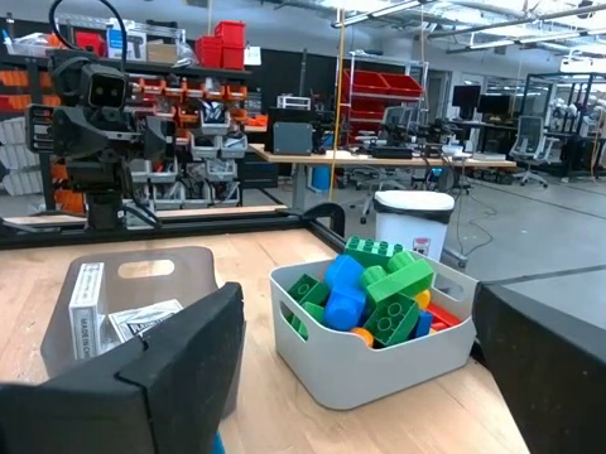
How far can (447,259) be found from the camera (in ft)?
9.686

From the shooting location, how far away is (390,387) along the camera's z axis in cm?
35.2

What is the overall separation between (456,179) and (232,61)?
2.031 meters

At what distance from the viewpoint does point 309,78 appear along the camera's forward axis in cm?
506.4

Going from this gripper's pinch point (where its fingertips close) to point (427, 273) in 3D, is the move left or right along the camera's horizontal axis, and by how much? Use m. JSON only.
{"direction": "right", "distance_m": 0.102}

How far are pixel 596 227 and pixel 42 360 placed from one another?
481.1 cm

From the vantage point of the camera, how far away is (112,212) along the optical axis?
2.267 ft

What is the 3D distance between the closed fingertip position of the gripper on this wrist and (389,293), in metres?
0.266

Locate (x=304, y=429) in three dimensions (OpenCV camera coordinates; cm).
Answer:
(0.2, 16.0, 32.1)

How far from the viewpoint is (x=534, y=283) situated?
265.7 centimetres

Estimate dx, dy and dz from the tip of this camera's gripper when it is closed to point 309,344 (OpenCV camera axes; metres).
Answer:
(-0.009, 0.078, 0.225)

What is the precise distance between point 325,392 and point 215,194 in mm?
2102

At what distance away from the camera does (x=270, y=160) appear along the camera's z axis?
7.614 feet

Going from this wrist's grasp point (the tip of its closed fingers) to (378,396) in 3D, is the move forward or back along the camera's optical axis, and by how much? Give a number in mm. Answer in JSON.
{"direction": "forward", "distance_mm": 240}

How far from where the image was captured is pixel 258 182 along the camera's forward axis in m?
4.428

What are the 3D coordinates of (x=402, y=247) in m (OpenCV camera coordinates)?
(0.108, 0.023, 0.440)

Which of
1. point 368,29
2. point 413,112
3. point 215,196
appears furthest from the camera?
point 368,29

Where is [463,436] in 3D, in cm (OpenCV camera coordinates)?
(12.9, 16.8, 31.9)

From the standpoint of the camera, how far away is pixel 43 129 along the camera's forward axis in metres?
0.491

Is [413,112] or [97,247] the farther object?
[413,112]

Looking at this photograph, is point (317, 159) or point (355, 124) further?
point (355, 124)

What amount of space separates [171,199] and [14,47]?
1.125 m

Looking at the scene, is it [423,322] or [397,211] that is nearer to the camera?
[423,322]

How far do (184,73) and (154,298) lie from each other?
193.5cm

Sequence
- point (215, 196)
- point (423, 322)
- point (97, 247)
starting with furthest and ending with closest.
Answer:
1. point (215, 196)
2. point (97, 247)
3. point (423, 322)

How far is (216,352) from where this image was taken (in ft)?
0.276

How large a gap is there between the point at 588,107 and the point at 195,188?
17.860 feet
